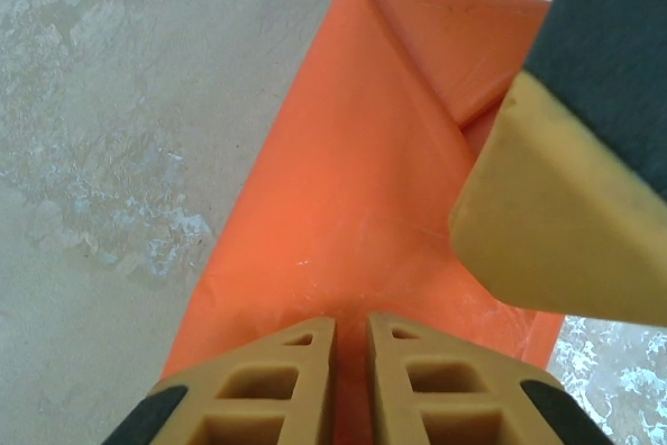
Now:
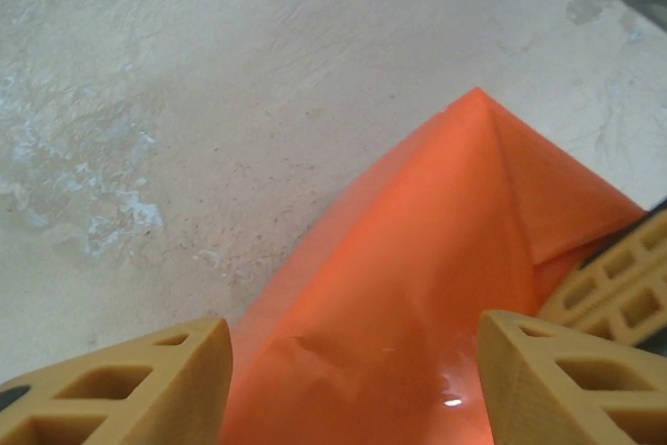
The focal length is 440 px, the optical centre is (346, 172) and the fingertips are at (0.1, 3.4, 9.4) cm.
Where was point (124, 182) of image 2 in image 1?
[167, 203]
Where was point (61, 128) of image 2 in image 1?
[104, 173]
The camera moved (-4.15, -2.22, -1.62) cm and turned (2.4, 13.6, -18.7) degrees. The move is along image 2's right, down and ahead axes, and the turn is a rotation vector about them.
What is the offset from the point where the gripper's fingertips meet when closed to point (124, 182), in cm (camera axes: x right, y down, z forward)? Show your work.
Same point in image 1: (167, 203)
Lens distortion: small
Without the rotation = (167, 203) rotated by (-2.4, -13.6, 18.7) degrees = (27, 141)
Disparity in x = 27 − 124 = -97 px
Pixels from centre = 27 − 346 = -319 px
Depth = (focal length × move right − pixels from centre × move ahead) ÷ disparity = (440 × (-4.15) − (-319) × (-1.62)) ÷ (-97) = (-1826 − 516.78) ÷ (-97) = -2342.78 ÷ (-97) = 24.2 cm
Right of the camera ≈ -12.4 cm
Down from the camera ≈ 0.6 cm
From the fingertips = (right, down, depth) − fingertips = (-12.4, 0.6, 24.2) − (0.1, 3.4, 9.4) = (-12.5, -2.8, 14.8) cm
Between the fingers? no
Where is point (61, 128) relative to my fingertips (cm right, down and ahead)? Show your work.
Same point in image 1: (104, 173)
Lens distortion: small
Without the rotation = (104, 173) rotated by (-2.4, -13.6, 18.7) degrees = (-40, 82)
Disparity in x = -40 − 61 = -101 px
Pixels from centre = -40 − 346 = -386 px
Depth = (focal length × move right − pixels from centre × move ahead) ÷ disparity = (440 × (-4.15) − (-386) × (-1.62)) ÷ (-101) = (-1826 − 625.32) ÷ (-101) = -2451.32 ÷ (-101) = 24.3 cm
Right of the camera ≈ -16.0 cm
Down from the camera ≈ -2.5 cm
From the fingertips = (right, down, depth) − fingertips = (-16.0, -2.5, 24.3) − (0.1, 3.4, 9.4) = (-16.1, -5.9, 14.9) cm
Between the fingers? no
